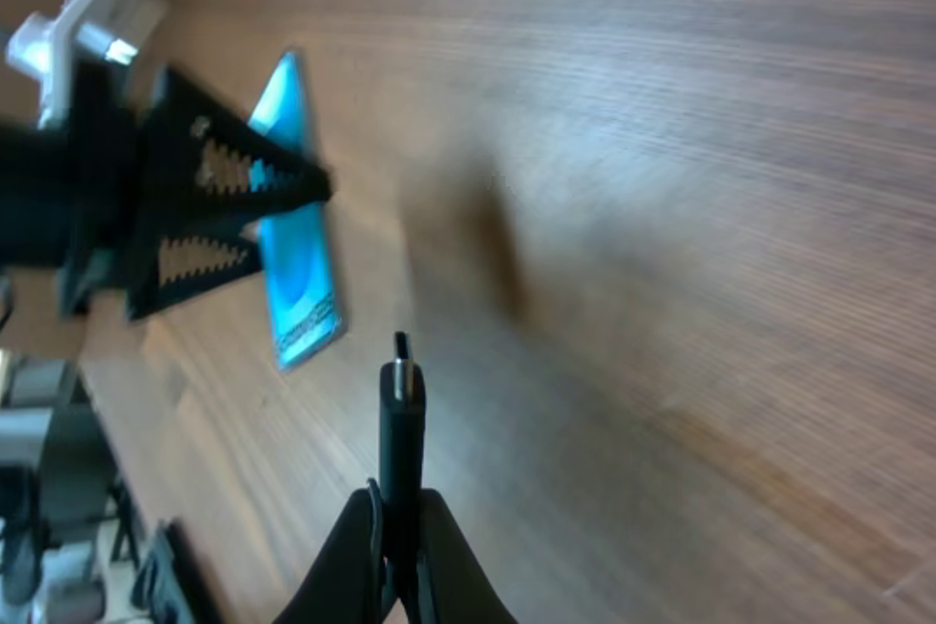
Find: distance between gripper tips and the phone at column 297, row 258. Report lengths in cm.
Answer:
It measures 18.0 centimetres.
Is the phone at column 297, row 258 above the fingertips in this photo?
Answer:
Yes.
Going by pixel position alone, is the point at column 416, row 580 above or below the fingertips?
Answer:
The point at column 416, row 580 appears below the fingertips in the 2D image.
